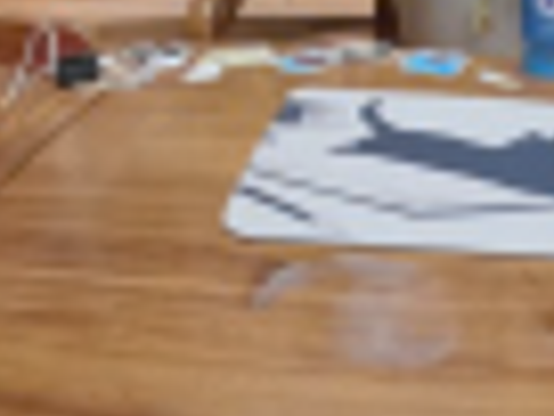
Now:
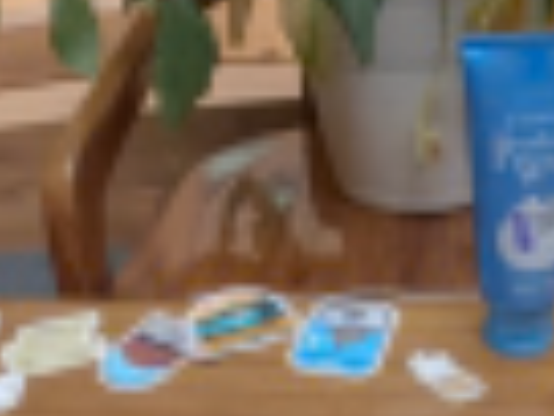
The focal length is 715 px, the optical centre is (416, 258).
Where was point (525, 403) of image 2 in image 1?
[545, 92]
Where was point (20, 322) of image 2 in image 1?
[208, 51]
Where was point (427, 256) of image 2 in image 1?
hidden
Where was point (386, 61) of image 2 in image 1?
out of view
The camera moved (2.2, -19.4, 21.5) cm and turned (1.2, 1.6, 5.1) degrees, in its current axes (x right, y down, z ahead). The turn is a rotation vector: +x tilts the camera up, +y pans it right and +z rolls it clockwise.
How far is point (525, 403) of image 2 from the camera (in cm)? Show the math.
In image 1: (545, 92)
Lens distortion: too large to triangulate
Estimated depth: about 32.9 cm
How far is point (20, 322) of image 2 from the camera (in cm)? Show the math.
In image 1: (208, 51)
Lens distortion: too large to triangulate
Estimated depth: about 38.7 cm
